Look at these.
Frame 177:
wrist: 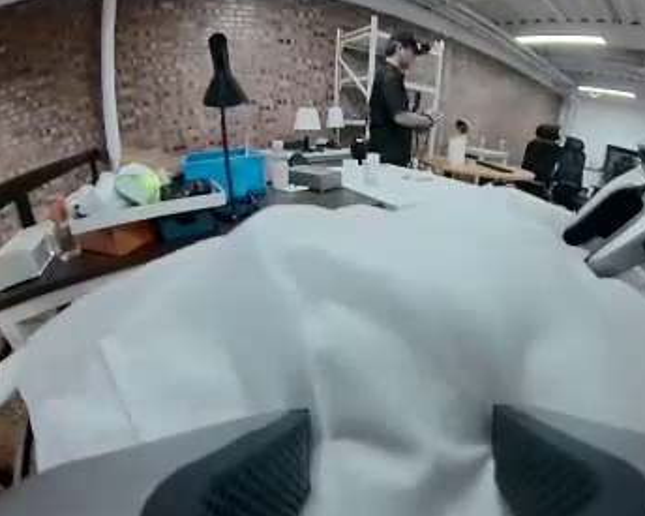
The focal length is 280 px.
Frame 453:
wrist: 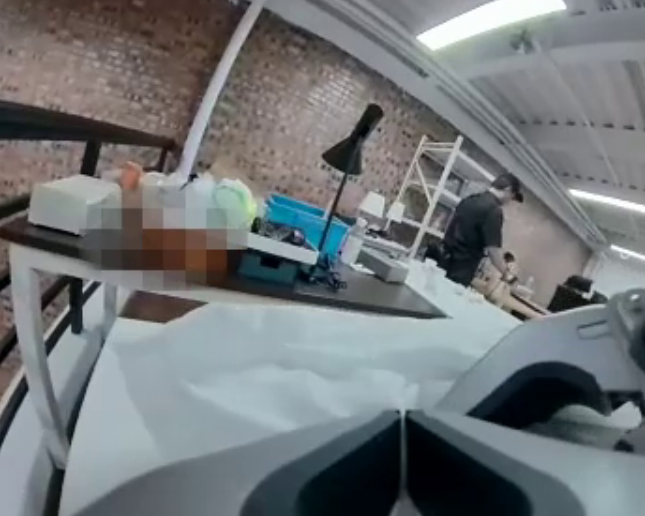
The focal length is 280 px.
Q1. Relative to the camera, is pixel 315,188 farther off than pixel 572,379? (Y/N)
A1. Y

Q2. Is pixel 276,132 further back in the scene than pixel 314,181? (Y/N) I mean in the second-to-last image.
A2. Y

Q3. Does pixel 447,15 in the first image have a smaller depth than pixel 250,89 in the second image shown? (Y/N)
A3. N

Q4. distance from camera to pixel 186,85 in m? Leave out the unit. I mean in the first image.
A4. 2.31

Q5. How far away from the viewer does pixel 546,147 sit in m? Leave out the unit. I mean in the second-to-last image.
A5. 2.40

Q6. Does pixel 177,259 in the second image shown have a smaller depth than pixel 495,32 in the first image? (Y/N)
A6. Y

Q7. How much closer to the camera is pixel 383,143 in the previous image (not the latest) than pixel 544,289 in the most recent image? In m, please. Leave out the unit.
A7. 2.97

